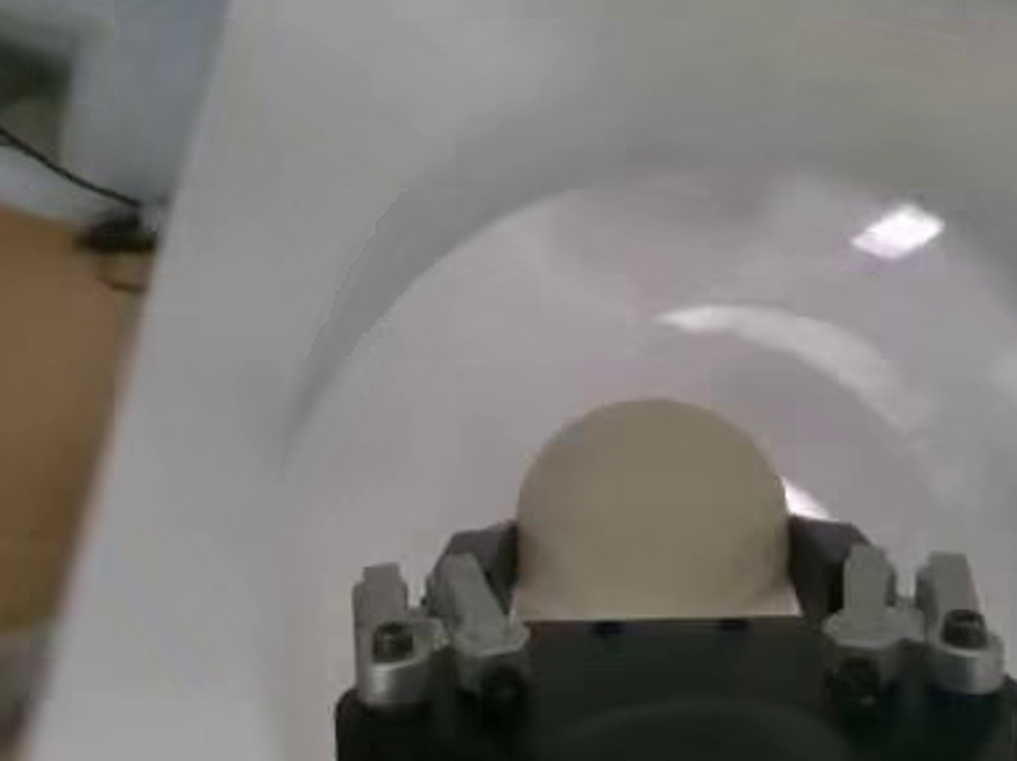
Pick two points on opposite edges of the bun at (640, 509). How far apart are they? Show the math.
Real size ~ 7.1 cm
Endpoints: (518, 512), (787, 507)
Apparent size = sqrt((787 - 518)**2 + (512 - 507)**2) = 269 px
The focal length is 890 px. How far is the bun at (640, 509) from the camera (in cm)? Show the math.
Depth = focal length * real size / apparent size = 890 * 7.1 / 269 = 23.5 cm
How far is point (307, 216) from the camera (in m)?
0.322
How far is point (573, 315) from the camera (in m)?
0.318
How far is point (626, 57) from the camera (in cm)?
33.5
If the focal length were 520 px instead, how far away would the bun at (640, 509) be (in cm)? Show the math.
Depth = focal length * real size / apparent size = 520 * 7.1 / 269 = 13.7 cm
